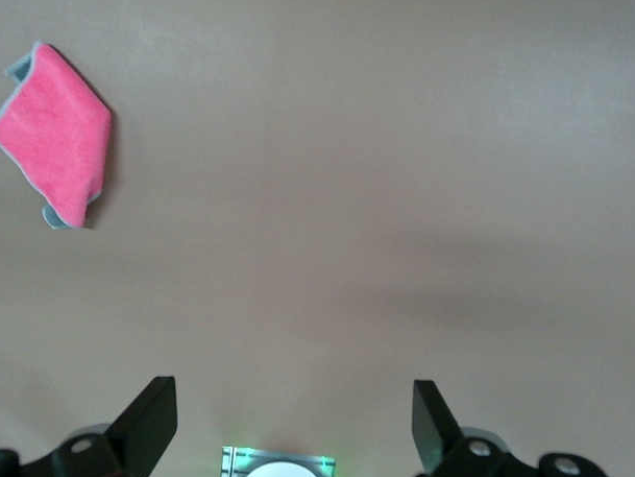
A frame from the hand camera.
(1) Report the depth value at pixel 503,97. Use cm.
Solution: 52.8 cm
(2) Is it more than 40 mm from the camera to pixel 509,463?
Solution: yes
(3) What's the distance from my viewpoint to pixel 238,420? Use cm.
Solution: 67.5 cm
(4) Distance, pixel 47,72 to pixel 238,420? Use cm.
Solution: 58.1 cm
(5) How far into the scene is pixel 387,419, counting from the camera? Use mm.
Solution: 671 mm
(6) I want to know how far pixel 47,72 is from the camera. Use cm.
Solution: 52.0 cm
